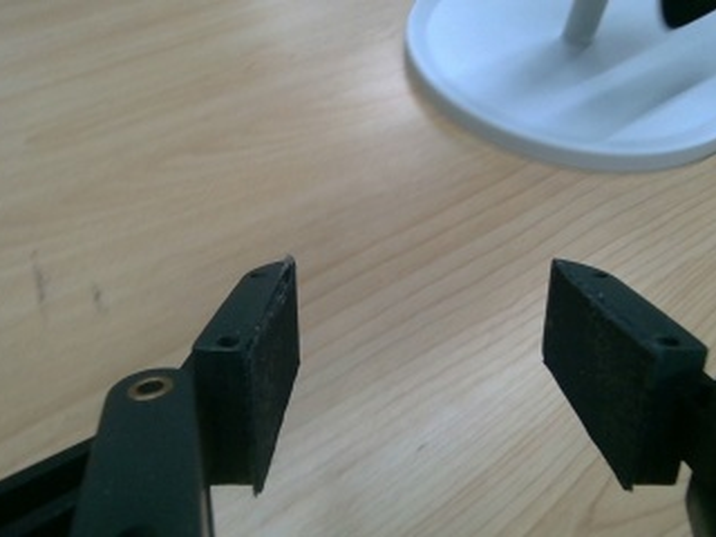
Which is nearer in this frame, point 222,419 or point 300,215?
point 222,419

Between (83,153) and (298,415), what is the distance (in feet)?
0.612

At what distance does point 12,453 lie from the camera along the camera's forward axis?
0.172m

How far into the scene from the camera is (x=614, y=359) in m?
0.078

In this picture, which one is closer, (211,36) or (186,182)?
(186,182)

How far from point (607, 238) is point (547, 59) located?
124mm

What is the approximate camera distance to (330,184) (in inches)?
9.51

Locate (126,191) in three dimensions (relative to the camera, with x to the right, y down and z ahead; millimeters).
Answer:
(-114, -38, 242)

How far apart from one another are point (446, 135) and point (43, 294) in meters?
0.206

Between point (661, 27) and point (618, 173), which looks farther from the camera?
point (661, 27)

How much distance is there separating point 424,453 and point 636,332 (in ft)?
0.361

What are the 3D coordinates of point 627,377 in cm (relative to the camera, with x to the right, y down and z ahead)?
(4.2, 1.7, 7.5)

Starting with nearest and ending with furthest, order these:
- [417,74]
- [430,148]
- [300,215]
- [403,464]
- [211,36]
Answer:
1. [403,464]
2. [300,215]
3. [430,148]
4. [417,74]
5. [211,36]

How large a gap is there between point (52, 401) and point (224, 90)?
0.189 meters

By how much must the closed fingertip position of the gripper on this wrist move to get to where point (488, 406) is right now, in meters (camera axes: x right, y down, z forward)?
(0.035, 0.043, 0.063)

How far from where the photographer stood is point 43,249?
8.79 inches

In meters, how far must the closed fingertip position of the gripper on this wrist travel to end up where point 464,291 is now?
0.097

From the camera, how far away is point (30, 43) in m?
0.318

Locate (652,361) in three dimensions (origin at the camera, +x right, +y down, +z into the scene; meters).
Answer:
(0.043, 0.013, 0.069)

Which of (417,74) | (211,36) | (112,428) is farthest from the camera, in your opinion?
(211,36)

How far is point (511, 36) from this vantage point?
0.960ft

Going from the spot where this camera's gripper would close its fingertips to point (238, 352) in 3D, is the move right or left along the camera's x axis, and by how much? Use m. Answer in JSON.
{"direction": "left", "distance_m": 0.030}

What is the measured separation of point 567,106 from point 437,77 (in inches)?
2.83

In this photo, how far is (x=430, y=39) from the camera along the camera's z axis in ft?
0.961

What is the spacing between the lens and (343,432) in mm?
172

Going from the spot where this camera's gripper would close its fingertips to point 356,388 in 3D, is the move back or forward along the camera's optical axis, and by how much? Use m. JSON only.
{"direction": "forward", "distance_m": 0.068}

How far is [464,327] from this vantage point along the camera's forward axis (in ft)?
0.639
